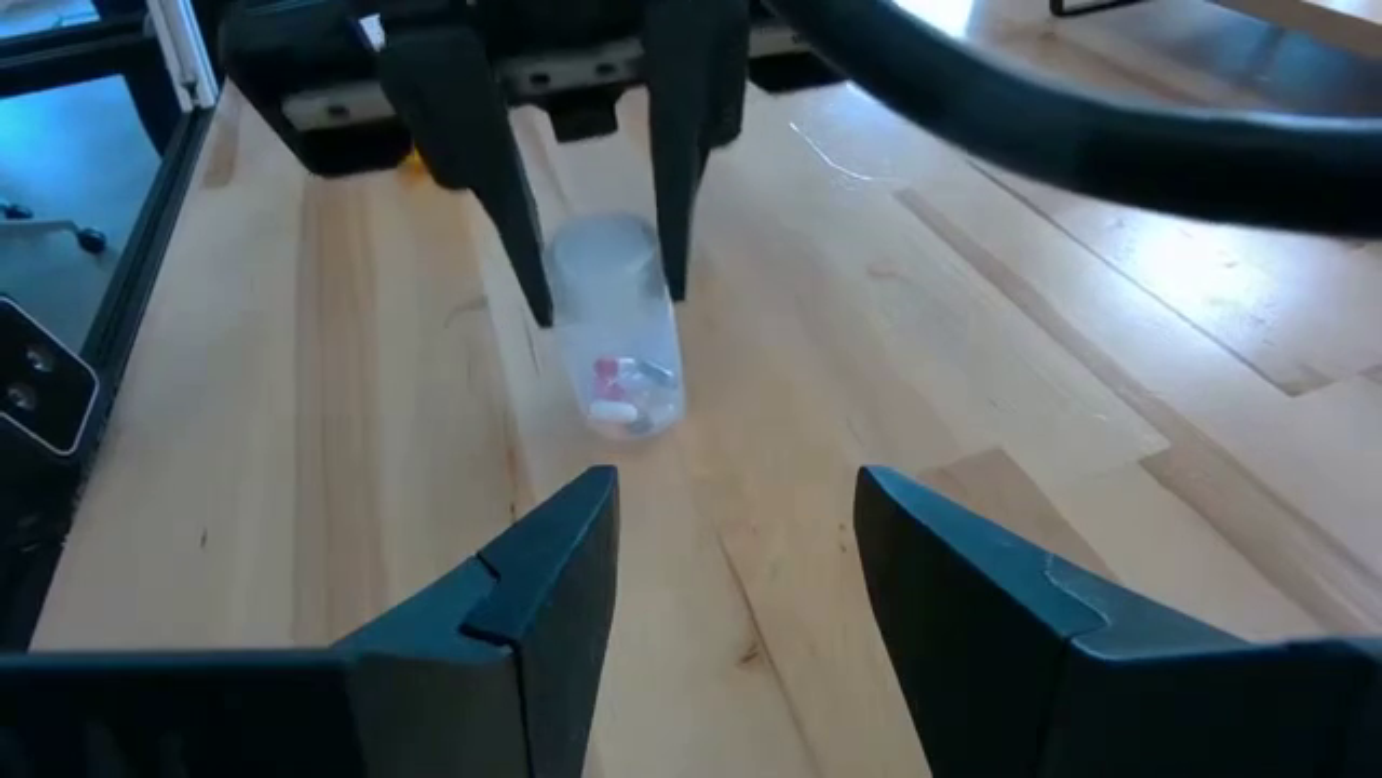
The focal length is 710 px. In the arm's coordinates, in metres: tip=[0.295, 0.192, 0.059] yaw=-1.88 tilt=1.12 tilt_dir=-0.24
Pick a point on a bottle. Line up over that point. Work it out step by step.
Bottle: at (612, 325)
Going straight down, the gripper lands at: (782, 704)
Gap right in the picture ≈ -0.037 m
Gap up in the picture ≈ 0.084 m
Picture right, in the arm's axes = (cos(yaw), sin(yaw)) = (cos(-1.88), sin(-1.88)) = (-0.304, -0.953)
Picture up, in the arm's axes = (-sin(yaw), cos(yaw)) = (0.953, -0.304)
Move = gap right × picture right + gap up × picture up = -0.037 × (-0.304, -0.953) + 0.084 × (0.953, -0.304) = (0.091, 0.010) m
Goal = tip + move = (0.295, 0.192) + (0.091, 0.010) = (0.386, 0.202) m
Length of the move = √(0.091² + 0.010²) = 0.092 m
Lined up before moving (within 0.02 m)? 0.092 ≥ 0.02, so no
